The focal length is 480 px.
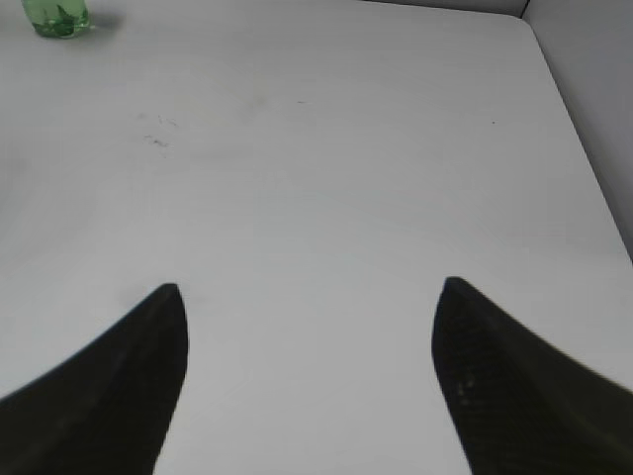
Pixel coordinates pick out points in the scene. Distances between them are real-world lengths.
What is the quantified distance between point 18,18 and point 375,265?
49.0 cm

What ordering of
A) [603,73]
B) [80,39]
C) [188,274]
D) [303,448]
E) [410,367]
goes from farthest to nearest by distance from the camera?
[80,39], [603,73], [188,274], [410,367], [303,448]

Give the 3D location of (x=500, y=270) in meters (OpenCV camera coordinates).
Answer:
(0.139, 0.039, 0.372)

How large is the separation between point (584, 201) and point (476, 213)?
0.329ft

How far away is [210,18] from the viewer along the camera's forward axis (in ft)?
1.879

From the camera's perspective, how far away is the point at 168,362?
0.346 feet

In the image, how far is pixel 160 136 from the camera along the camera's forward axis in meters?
0.440

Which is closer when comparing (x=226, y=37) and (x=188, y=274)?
(x=188, y=274)

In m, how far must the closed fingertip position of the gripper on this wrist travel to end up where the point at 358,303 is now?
0.228

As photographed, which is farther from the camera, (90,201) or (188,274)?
(90,201)

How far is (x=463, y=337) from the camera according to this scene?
10.3cm

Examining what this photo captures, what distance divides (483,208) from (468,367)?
0.330m

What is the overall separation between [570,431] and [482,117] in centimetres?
46.4

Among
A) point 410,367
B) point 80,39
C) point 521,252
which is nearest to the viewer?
point 410,367

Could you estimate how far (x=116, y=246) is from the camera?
1.184ft

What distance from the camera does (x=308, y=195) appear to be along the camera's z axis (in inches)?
16.02

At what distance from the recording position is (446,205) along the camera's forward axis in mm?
411

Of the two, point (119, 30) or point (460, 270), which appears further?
point (119, 30)

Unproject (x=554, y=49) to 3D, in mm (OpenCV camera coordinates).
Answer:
(272, -195, 564)

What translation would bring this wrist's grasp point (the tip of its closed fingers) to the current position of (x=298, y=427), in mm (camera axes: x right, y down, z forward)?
(-11, 98, 169)

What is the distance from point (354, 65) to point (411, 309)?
0.301 meters

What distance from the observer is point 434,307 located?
1.141 feet

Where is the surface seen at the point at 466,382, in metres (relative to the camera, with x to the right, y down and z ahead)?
(0.031, 0.034, 0.103)

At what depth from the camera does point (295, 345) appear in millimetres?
322

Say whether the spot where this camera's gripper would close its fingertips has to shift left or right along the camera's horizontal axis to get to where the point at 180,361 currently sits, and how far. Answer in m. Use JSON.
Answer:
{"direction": "left", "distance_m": 0.031}

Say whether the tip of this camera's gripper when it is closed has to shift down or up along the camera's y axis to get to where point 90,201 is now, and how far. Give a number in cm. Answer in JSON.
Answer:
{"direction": "up", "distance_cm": 4.0}

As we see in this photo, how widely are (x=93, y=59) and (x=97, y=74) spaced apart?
27mm
